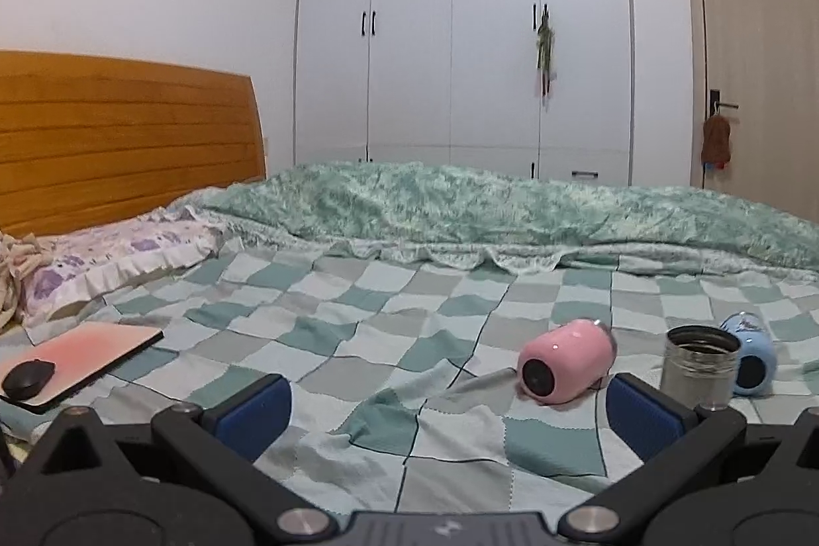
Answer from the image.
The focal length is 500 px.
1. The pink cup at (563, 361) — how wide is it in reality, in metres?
About 0.082m across.
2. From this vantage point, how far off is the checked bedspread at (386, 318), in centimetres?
I'd estimate 78.9cm.
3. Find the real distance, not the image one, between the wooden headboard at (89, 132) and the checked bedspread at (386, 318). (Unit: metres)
Roughly 1.097m.
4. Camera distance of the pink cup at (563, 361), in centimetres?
I'd estimate 51.4cm.
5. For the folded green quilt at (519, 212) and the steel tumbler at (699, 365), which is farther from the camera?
The folded green quilt is more distant.
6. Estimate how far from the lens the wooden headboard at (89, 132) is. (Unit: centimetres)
It's about 111.2cm away.
